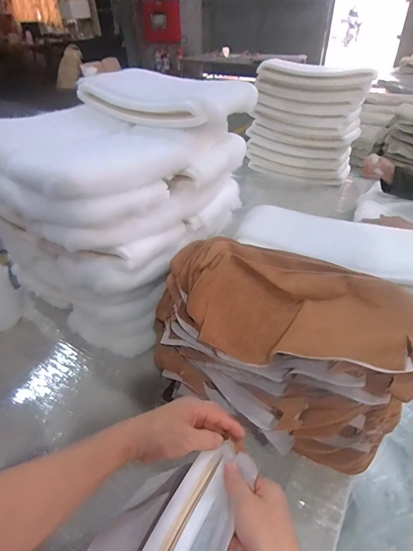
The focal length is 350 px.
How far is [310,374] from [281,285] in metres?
0.216

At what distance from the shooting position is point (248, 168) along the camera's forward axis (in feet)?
5.646

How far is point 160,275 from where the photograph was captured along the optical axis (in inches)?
29.77

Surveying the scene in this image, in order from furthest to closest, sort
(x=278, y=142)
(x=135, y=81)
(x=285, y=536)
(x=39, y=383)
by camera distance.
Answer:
(x=278, y=142), (x=135, y=81), (x=39, y=383), (x=285, y=536)

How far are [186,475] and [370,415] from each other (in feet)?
1.069

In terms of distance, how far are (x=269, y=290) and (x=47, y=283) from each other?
0.562 meters

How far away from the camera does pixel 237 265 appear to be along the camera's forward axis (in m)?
0.744

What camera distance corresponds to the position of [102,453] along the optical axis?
393 mm

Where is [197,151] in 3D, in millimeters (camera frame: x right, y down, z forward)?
(-19, -255, 717)

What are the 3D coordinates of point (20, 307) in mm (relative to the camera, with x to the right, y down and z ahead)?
(-526, 92, 987)

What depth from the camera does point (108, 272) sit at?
2.289 ft

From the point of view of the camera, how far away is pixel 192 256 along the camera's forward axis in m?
0.736

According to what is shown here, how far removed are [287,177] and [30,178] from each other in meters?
1.278

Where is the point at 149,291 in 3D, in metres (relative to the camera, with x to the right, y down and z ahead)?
(-0.130, 0.037, 0.799)

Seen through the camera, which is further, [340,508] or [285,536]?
[340,508]

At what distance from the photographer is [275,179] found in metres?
1.681

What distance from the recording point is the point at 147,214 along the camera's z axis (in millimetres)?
680

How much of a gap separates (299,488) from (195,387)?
0.258 meters

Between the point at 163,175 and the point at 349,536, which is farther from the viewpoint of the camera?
the point at 349,536

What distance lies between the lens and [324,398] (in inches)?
22.03

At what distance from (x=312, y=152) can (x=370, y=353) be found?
1.207 metres

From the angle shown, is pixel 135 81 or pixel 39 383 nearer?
pixel 39 383

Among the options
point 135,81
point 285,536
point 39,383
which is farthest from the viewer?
point 135,81
